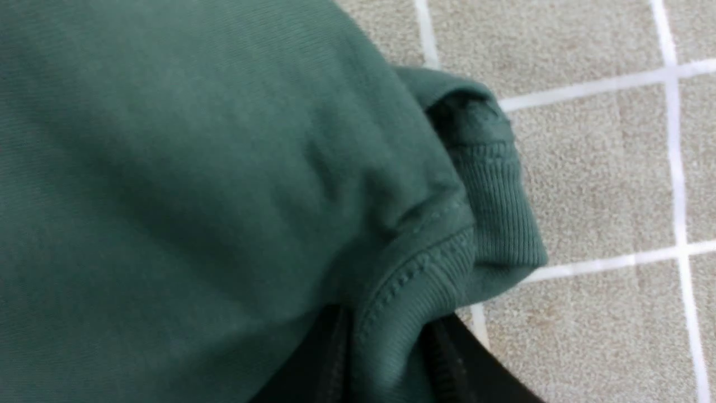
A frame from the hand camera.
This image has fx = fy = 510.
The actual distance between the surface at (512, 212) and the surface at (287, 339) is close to 0.06m.
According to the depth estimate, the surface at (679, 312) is 0.12m from the camera.
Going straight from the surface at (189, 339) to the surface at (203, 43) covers 0.06m.
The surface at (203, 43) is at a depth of 0.10m.
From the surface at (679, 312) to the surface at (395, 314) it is 0.07m.
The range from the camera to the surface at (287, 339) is 0.12m.
